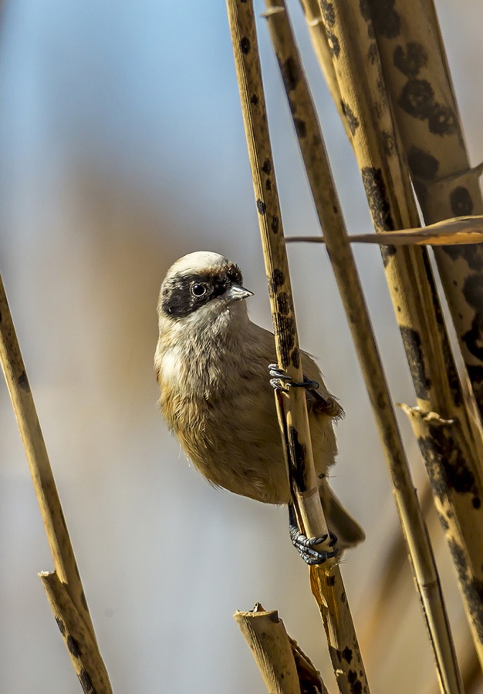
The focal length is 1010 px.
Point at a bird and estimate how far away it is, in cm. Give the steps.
Location: (238, 394)
Endpoints: (170, 267), (325, 558)
Apparent size = sqrt((325 - 170)**2 + (558 - 267)**2) = 330 px
Real size ~ 8.8 cm
Depth = focal length * real size / apparent size = 1010 * 8.8 / 330 = 26.9 cm
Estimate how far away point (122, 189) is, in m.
0.33
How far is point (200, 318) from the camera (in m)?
0.28
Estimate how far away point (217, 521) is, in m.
0.35
